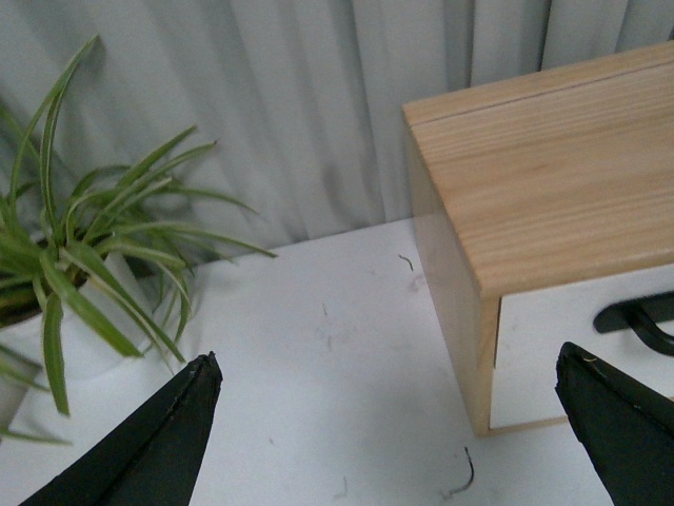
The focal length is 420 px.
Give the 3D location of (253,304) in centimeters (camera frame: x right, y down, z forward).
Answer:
(-11.1, 6.0, 55.8)

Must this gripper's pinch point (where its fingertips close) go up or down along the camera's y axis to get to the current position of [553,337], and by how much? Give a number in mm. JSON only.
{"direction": "down", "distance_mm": 30}

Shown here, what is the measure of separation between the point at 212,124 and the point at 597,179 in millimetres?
393

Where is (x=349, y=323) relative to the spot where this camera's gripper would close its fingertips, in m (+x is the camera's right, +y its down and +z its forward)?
(0.006, 0.056, 0.403)

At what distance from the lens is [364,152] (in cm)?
53.3

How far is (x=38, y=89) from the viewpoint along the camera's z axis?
0.433m

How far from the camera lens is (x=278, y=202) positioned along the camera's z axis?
57.9 cm

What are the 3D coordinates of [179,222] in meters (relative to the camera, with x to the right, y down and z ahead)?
(-0.211, -0.048, 0.562)

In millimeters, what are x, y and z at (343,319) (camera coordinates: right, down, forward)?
(8, 74, 509)

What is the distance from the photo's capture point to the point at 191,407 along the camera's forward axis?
84mm

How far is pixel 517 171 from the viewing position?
0.989 ft

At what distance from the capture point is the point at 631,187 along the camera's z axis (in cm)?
26.4

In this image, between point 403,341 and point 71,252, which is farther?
point 403,341

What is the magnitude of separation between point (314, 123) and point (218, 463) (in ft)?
1.247

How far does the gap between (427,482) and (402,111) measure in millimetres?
342

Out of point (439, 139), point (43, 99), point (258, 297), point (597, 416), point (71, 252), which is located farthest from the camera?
point (258, 297)

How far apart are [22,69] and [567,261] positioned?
51.8 centimetres

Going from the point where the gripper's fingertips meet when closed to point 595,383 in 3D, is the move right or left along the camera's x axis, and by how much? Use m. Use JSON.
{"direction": "right", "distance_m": 0.044}

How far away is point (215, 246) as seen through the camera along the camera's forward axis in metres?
0.608

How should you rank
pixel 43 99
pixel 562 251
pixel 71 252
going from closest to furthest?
pixel 562 251 < pixel 71 252 < pixel 43 99

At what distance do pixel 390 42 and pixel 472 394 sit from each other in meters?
0.344

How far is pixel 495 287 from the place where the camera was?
9.24 inches

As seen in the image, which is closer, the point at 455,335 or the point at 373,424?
the point at 455,335

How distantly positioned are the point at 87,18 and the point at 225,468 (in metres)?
0.454

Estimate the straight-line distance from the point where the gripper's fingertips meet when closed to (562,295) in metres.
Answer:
0.184

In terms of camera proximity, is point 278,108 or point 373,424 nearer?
point 373,424

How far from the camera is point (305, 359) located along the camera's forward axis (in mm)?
480
